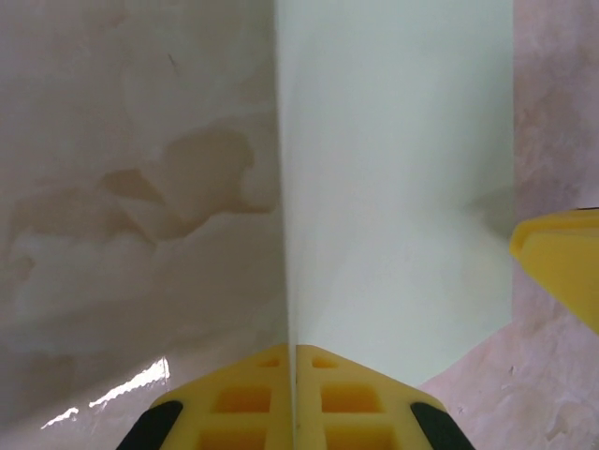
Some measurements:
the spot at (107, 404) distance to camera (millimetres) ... 95
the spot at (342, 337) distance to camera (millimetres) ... 136
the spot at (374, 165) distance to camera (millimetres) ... 131
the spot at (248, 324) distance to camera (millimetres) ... 114
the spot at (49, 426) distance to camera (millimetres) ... 89
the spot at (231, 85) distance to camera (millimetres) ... 98
